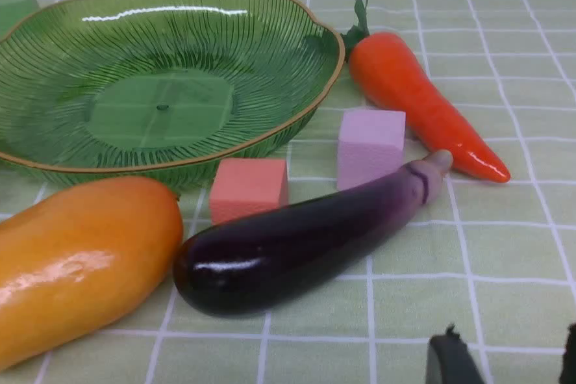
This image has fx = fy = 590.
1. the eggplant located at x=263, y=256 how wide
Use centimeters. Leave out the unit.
3.7
